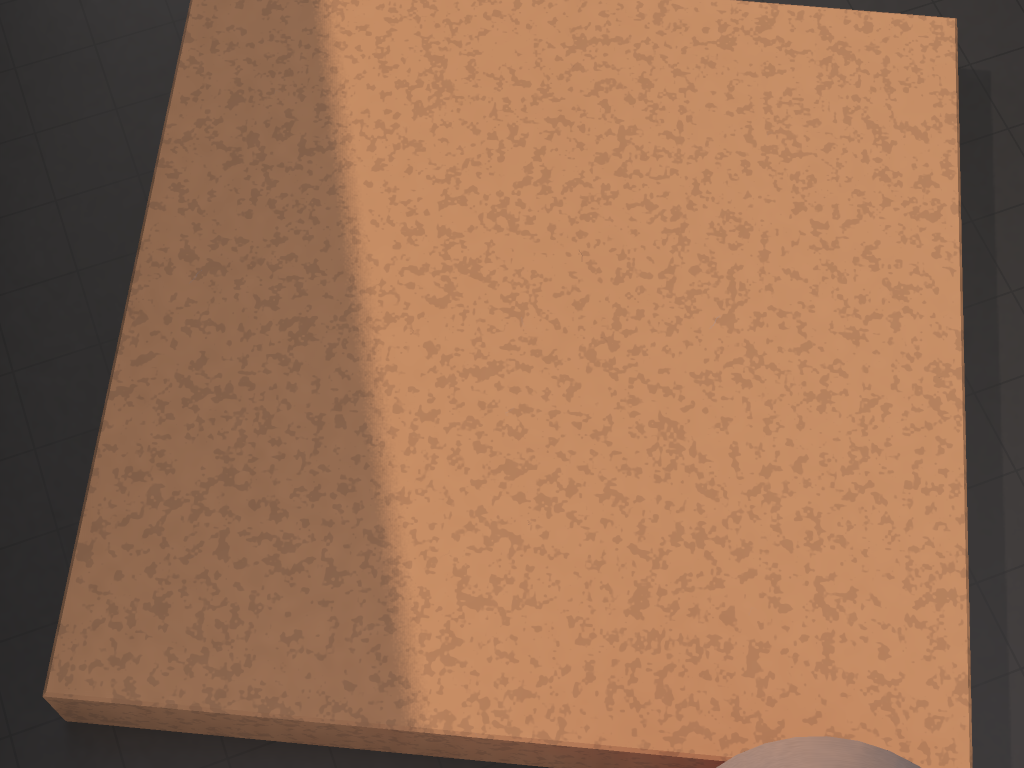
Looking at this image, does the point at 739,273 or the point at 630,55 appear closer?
the point at 739,273

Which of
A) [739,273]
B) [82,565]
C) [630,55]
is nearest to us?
[82,565]

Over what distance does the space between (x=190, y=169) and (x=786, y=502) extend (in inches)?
6.42

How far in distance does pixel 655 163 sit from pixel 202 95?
11.3cm

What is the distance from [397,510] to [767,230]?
11.2cm

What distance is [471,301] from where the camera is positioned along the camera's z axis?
15.67 inches

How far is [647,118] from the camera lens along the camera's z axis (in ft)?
1.378

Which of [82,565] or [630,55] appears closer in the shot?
[82,565]

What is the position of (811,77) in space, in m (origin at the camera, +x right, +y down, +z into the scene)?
(0.075, -0.077, 0.426)

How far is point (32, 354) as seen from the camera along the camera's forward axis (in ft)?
1.368

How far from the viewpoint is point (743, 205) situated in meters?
0.410

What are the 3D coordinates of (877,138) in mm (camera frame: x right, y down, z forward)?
(90, -60, 418)

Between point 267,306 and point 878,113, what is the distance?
0.157m

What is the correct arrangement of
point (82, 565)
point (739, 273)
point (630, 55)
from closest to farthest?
point (82, 565) → point (739, 273) → point (630, 55)

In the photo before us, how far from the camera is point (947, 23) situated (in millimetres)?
433

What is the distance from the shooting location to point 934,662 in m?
0.363

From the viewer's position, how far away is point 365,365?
39.1 cm

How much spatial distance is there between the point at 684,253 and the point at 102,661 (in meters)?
0.162

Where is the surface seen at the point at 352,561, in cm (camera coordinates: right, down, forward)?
(-3.5, 3.9, 37.1)

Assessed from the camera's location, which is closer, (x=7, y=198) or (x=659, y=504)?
(x=659, y=504)

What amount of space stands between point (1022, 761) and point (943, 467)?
0.067 m

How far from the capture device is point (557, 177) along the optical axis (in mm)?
413

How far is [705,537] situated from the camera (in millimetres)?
374
